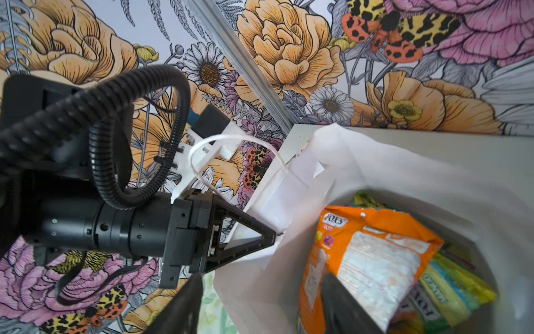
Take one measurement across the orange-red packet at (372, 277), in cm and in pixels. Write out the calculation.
Real size ≈ 10.8 cm
Edges: (307, 260), (410, 287)
Size in the image = sqrt((410 - 307)^2 + (287 - 260)^2) = 106 px
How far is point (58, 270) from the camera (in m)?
0.39
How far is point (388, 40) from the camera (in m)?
0.29
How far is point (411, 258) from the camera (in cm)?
14.1
